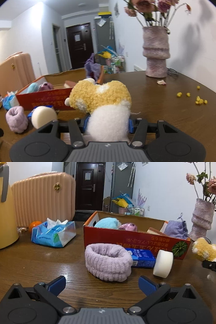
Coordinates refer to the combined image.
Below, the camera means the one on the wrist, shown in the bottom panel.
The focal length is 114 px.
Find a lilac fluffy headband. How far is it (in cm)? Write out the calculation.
Position in the image: (107, 261)
Edge pixels: (85, 260), (132, 264)
Apparent size = sqrt((132 - 85)^2 + (264 - 260)^2) = 47 px
Actual size: about 9.3 cm
Depth = focal length * actual size / apparent size = 114 * 9.3 / 47 = 22.6 cm
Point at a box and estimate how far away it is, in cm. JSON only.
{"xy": [133, 240], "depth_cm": 29.2}
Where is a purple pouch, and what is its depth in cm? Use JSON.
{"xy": [175, 229], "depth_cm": 32.5}
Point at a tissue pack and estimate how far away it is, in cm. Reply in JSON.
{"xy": [54, 234], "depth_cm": 31.5}
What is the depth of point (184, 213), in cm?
84.0
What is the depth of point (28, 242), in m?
0.338
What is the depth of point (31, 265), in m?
0.240
